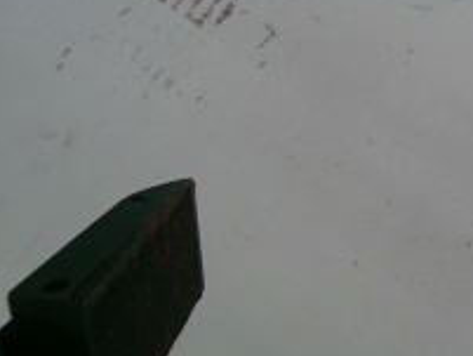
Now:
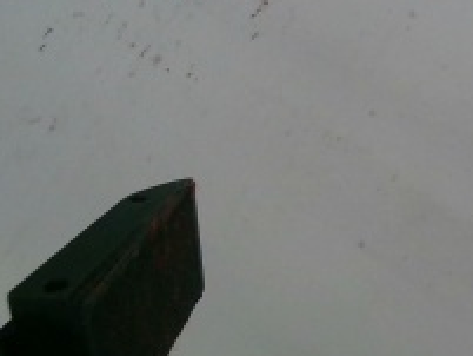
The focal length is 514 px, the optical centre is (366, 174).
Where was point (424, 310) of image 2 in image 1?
[413, 326]
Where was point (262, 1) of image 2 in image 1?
[270, 32]
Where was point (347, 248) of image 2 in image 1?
[342, 267]
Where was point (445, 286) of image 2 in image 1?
[433, 305]
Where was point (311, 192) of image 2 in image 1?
[311, 213]
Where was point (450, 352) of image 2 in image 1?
out of view
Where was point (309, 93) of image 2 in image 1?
[311, 120]
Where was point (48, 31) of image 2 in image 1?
[66, 52]
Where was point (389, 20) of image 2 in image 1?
[388, 54]
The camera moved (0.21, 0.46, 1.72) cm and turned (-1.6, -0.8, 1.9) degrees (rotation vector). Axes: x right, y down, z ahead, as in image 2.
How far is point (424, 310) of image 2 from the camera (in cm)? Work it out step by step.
In image 1: (413, 326)
Lens distortion: small
With the camera's turn undone = (413, 326) rotated by (1.6, 0.8, -1.9) degrees = (425, 309)
Disparity in x = 425 − 424 = 1 px, too small to triangulate
Depth ≈ 21.1 cm
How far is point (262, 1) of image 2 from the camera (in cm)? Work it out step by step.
In image 1: (270, 32)
Lens distortion: small
With the camera's turn undone = (270, 32) rotated by (1.6, 0.8, -1.9) degrees = (272, 20)
Disparity in y = 20 − 1 = 19 px
Pixels from centre = 20 − 174 = -154 px
Depth = (focal length × move down − pixels from centre × move ahead) / disparity = (514 × 0.46 − (-154) × 1.72) / 19 = (236.44 − (-264.88)) / 19 = 501.32 / 19 = 26.4 cm
